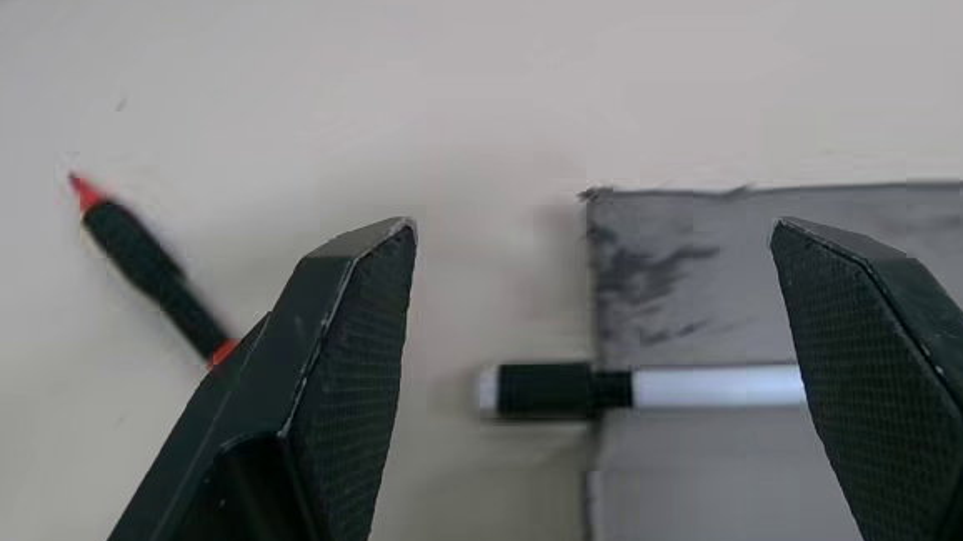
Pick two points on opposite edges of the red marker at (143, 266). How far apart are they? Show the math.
Real span ≈ 1.5 cm
Endpoints: (129, 280), (164, 249)
Span in the image = √((164 − 129)² + (280 − 249)²) = 47 px
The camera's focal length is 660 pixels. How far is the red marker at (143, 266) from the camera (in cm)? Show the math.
Depth = focal length × real span / span in the image = 660 × 1.5 / 47 = 21.1 cm
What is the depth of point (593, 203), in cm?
20.2
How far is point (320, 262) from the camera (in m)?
0.078
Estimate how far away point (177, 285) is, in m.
0.209
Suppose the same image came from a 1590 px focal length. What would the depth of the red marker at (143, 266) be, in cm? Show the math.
Depth = focal length × real span / span in the image = 1590 × 1.5 / 47 = 50.7 cm
